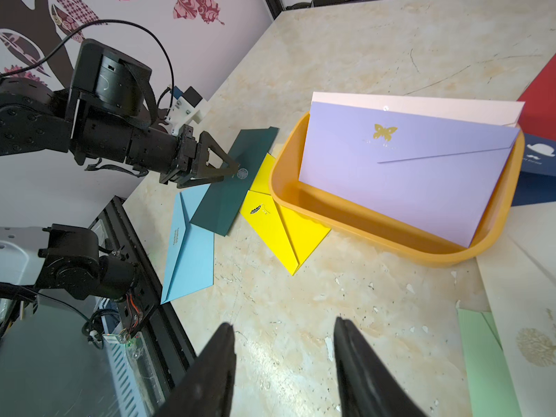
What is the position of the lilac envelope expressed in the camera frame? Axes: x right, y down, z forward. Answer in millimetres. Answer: (150, -23, 252)
